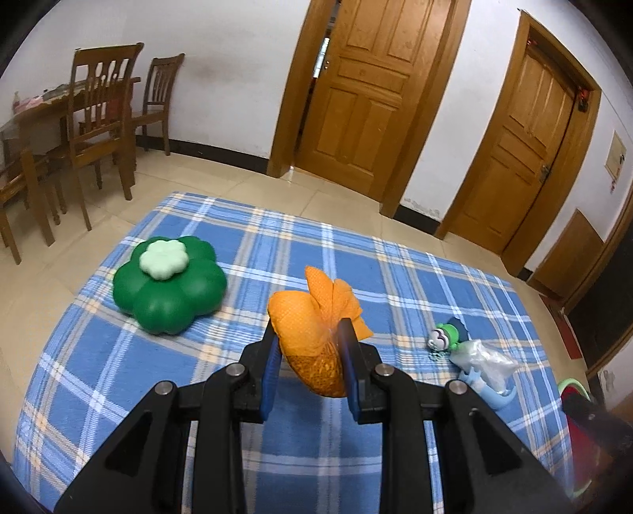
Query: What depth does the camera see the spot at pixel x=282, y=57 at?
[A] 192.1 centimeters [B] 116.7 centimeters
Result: B
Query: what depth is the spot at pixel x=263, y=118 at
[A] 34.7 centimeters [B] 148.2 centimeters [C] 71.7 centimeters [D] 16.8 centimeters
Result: B
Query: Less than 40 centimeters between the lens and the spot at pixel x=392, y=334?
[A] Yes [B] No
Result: A
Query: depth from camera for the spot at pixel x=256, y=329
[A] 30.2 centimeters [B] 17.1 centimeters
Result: B
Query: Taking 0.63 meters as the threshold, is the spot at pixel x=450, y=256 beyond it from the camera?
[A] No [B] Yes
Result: B
